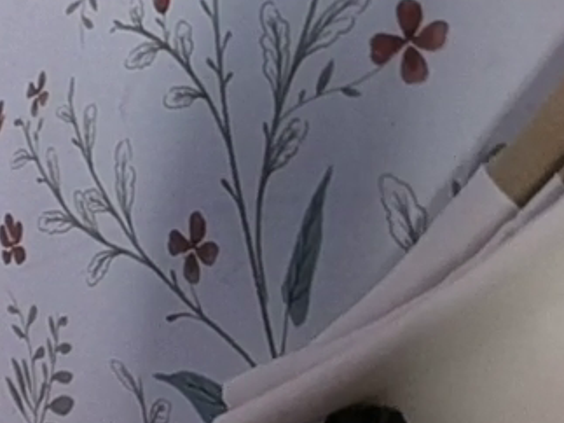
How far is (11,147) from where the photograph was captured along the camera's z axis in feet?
0.565

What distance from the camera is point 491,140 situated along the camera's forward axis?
8.9 centimetres

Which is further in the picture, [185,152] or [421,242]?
[185,152]

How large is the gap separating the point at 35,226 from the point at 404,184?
0.373 ft

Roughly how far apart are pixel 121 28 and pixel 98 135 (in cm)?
2.7

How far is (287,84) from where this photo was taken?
11.2 cm

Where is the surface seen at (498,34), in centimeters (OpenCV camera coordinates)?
(3.4, -2.8, 8.8)

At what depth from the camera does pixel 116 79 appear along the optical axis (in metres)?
0.141

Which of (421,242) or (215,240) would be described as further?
(215,240)

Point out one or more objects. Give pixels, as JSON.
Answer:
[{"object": "pale band", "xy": [563, 387]}]

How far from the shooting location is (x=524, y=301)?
8.4cm

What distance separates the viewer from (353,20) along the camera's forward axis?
0.103 m

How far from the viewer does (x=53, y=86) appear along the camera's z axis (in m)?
0.158

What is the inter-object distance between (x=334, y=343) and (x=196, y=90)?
2.37 inches

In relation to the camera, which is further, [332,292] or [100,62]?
[100,62]

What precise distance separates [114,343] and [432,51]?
10.3 centimetres

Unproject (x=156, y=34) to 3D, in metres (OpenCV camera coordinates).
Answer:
(-0.030, -0.040, 0.133)

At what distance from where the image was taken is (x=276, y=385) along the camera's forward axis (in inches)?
4.33
